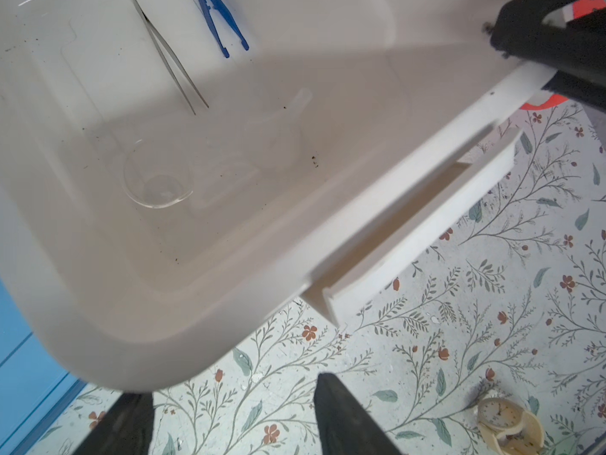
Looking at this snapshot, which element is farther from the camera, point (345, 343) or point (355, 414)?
point (345, 343)

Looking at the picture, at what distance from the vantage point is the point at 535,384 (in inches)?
14.41

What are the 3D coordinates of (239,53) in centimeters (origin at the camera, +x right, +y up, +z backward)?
(-6.2, 15.4, -26.4)

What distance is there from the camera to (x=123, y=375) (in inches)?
2.81

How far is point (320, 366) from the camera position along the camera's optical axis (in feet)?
0.912

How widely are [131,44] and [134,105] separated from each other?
0.053m

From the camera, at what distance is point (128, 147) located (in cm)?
21.9

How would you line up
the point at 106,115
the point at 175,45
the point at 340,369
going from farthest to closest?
the point at 340,369
the point at 175,45
the point at 106,115

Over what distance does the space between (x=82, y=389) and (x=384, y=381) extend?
0.271m

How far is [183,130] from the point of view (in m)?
0.239

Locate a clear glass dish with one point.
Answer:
(156, 181)

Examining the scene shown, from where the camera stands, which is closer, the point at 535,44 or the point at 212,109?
the point at 535,44

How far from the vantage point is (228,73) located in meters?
0.259

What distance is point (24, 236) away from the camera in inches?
2.60

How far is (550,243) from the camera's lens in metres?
0.402

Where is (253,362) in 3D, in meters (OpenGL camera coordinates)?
(-0.046, -0.114, -0.255)

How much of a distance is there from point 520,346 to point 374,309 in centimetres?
17.3

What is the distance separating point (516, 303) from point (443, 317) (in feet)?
0.308
